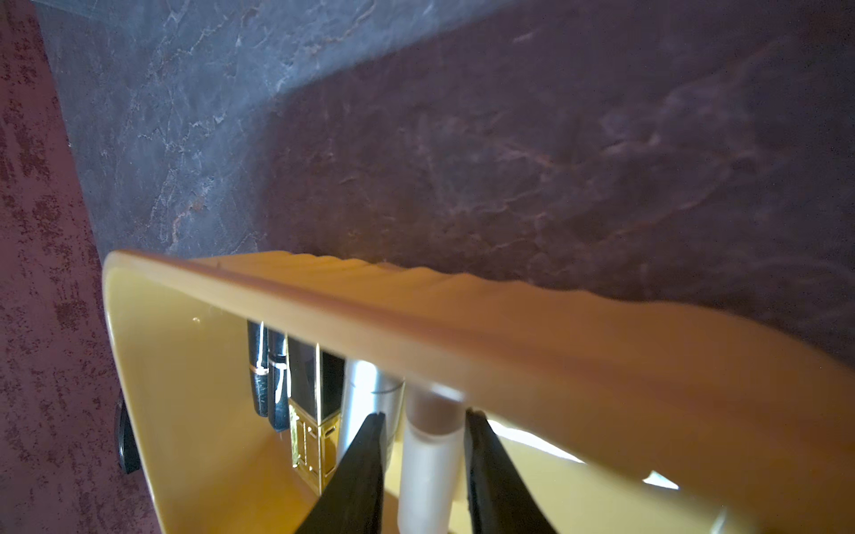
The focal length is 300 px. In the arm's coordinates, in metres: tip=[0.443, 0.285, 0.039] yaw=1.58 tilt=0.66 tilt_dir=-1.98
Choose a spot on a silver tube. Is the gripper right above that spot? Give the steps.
Silver tube: at (365, 393)
Where the gripper would land: (425, 429)
Gap right in the image ≈ -0.023 m
Gap up in the image ≈ 0.005 m
Image right, in the arm's axes = (cos(yaw), sin(yaw)) = (cos(1.58), sin(1.58)) = (-0.009, 1.000)
Image up, in the arm's axes = (-sin(yaw), cos(yaw)) = (-1.000, -0.009)
Move = gap right × image right + gap up × image up = -0.023 × (-0.009, 1.000) + 0.005 × (-1.000, -0.009) = (-0.005, -0.023) m
Goal = tip + move = (0.443, 0.285) + (-0.005, -0.023) = (0.438, 0.262) m
Length of the move = √((-0.005)² + (-0.023)²) = 0.024 m
Lined up (within 0.02 m)? 0.024 ≥ 0.02, so no
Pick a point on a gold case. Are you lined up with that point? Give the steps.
Gold case: at (314, 444)
Where the gripper would land: (425, 429)
Gap right in the image ≈ -0.054 m
Gap up in the image ≈ -0.031 m
Image right, in the arm's axes = (cos(yaw), sin(yaw)) = (cos(1.58), sin(1.58)) = (-0.009, 1.000)
Image up, in the arm's axes = (-sin(yaw), cos(yaw)) = (-1.000, -0.009)
Move = gap right × image right + gap up × image up = -0.054 × (-0.009, 1.000) + (-0.031) × (-1.000, -0.009) = (0.031, -0.054) m
Goal = tip + move = (0.443, 0.285) + (0.031, -0.054) = (0.474, 0.231) m
Length of the move = √(0.031² + (-0.054)²) = 0.062 m
Lined up (within 0.02 m)? 0.062 ≥ 0.02, so no
